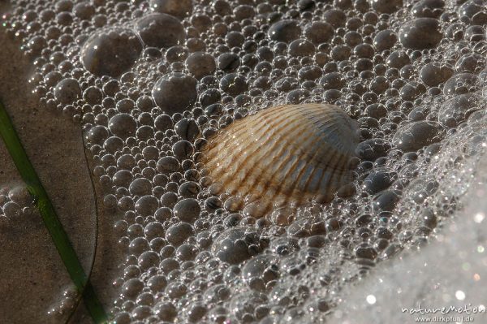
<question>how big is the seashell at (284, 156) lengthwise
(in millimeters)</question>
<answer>36 millimeters</answer>
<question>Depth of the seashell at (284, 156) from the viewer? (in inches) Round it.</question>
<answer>9 inches</answer>
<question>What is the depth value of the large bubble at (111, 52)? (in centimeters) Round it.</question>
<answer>25 centimeters</answer>
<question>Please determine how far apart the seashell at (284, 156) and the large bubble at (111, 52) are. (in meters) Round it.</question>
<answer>0.06 meters</answer>
